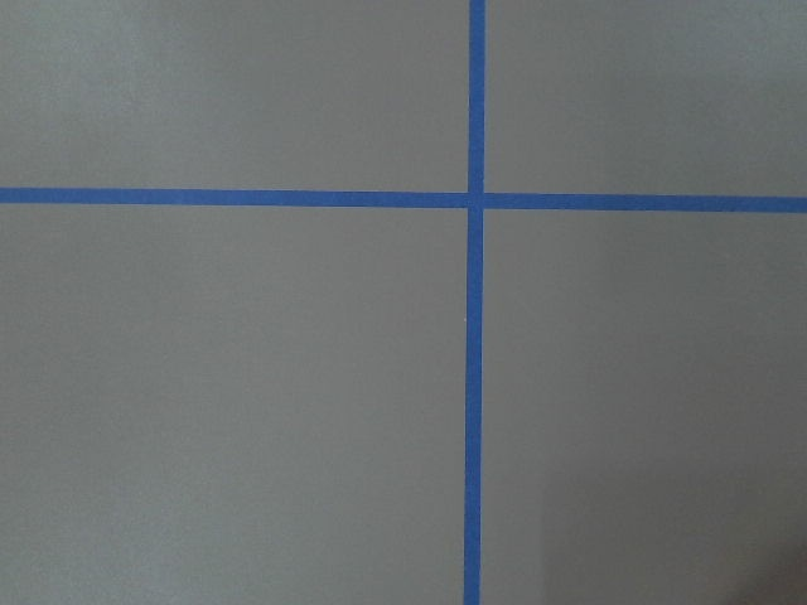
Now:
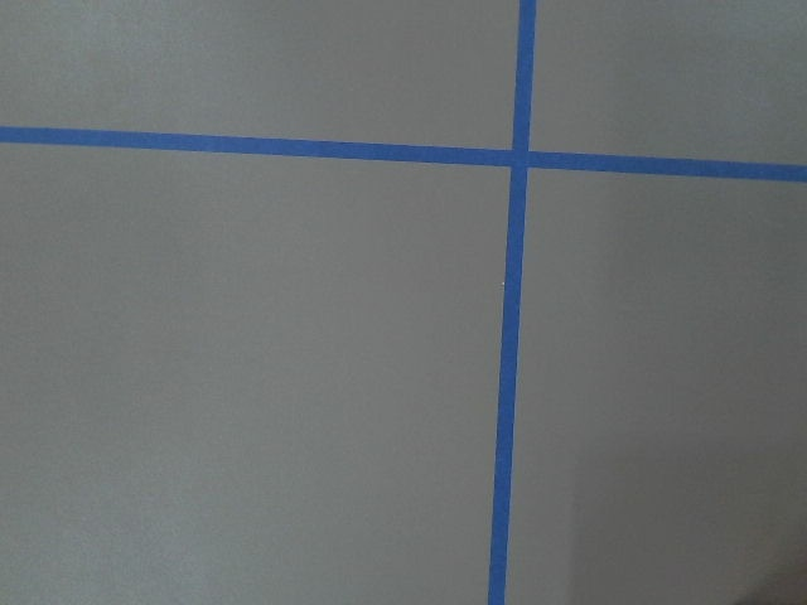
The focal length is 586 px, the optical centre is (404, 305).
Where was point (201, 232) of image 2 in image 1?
[173, 282]
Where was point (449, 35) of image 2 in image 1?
[404, 86]
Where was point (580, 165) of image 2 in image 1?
[533, 204]
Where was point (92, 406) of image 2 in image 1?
[74, 453]
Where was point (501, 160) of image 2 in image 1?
[457, 202]
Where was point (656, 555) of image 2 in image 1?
[624, 577]
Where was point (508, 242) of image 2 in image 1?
[468, 280]
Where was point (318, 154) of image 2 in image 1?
[283, 203]
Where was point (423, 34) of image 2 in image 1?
[379, 86]
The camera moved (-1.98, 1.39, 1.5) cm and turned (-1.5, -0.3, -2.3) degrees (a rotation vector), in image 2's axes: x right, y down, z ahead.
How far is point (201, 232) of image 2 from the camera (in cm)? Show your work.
Match in image 1: (173, 282)
Lens distortion: small
With the camera's turn undone = (173, 282) rotated by (1.5, 0.3, 2.3) degrees = (178, 257)
Disparity in y = 257 - 232 = 25 px
Pixels from centre = 257 - 305 = -48 px
Depth = (focal length * move down - pixels from centre * move ahead) / disparity = (586 * 1.39 - (-48) * 1.5) / 25 = (814.54 - (-72)) / 25 = 886.54 / 25 = 35.5 cm
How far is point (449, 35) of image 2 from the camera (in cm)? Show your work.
Match in image 1: (404, 86)
Lens distortion: small
With the camera's turn undone = (404, 86) rotated by (1.5, 0.3, 2.3) degrees = (416, 69)
Disparity in y = 69 - 35 = 34 px
Pixels from centre = 69 - 305 = -236 px
Depth = (focal length * move down - pixels from centre * move ahead) / disparity = (586 * 1.39 - (-236) * 1.5) / 34 = (814.54 - (-354)) / 34 = 1168.54 / 34 = 34.4 cm
